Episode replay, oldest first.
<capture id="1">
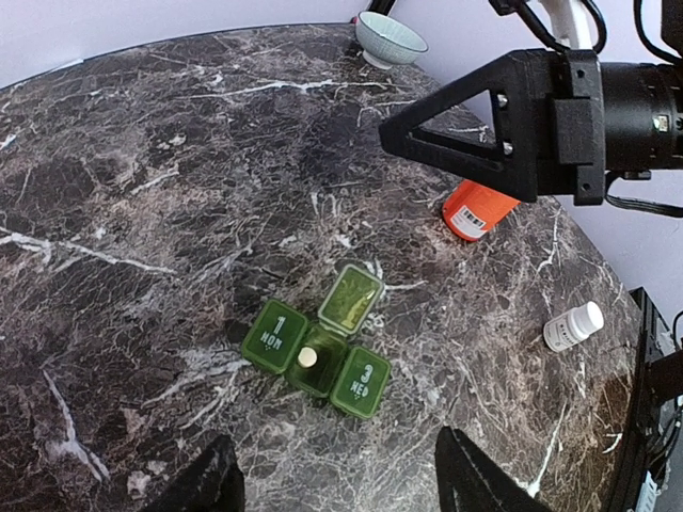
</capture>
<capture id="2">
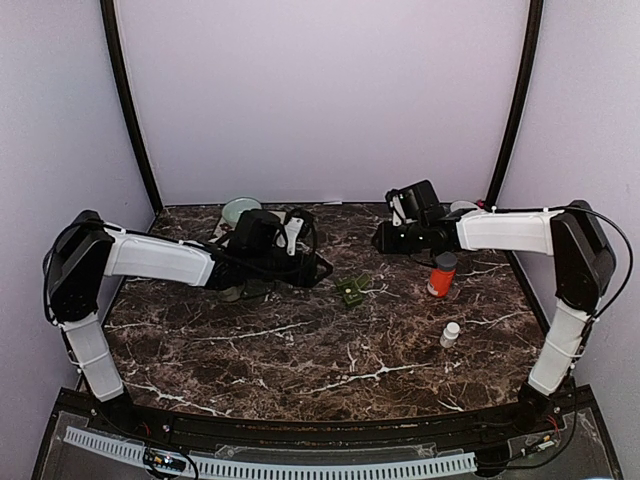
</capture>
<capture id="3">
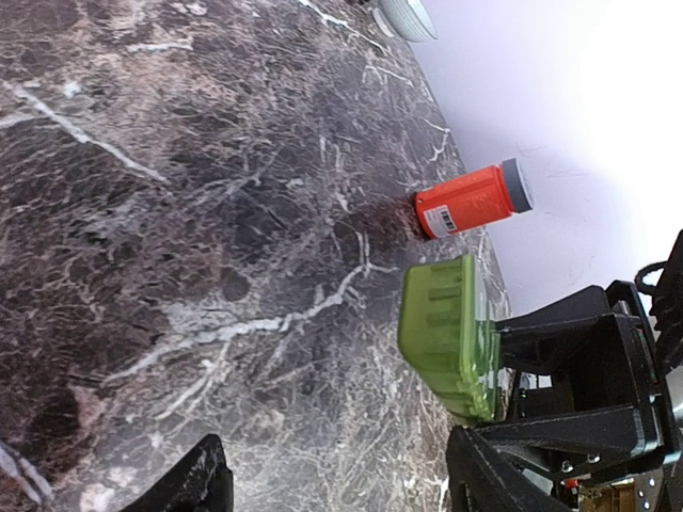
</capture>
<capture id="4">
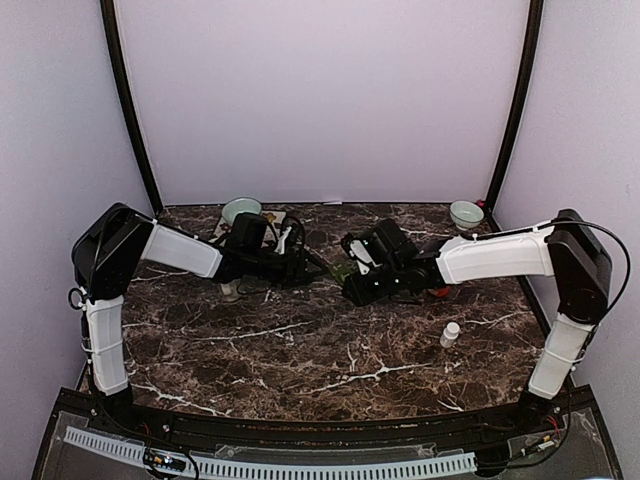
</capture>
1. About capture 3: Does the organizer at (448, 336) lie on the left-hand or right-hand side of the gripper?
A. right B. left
A
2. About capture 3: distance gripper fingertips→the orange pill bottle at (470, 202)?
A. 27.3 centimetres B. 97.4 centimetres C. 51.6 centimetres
A
